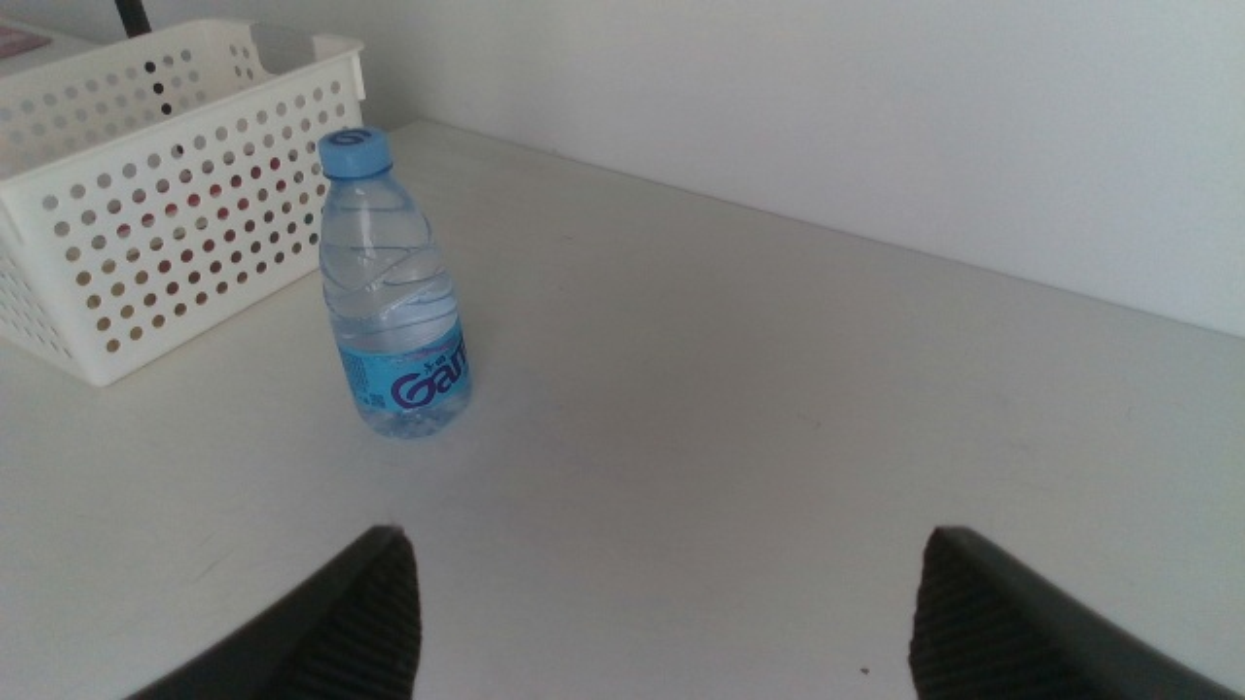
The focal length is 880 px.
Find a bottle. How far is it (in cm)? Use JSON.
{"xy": [391, 302], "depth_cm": 43.4}
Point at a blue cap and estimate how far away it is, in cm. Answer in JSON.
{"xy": [356, 156], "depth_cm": 39.6}
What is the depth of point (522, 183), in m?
0.773
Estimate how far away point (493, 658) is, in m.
0.364
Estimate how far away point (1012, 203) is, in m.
0.566
